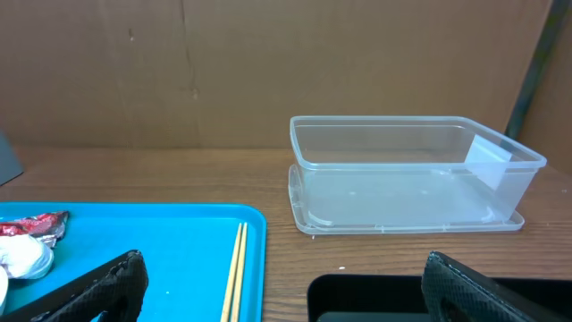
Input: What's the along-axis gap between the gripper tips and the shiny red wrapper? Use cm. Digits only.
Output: 21.9
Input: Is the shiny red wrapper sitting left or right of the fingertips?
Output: left
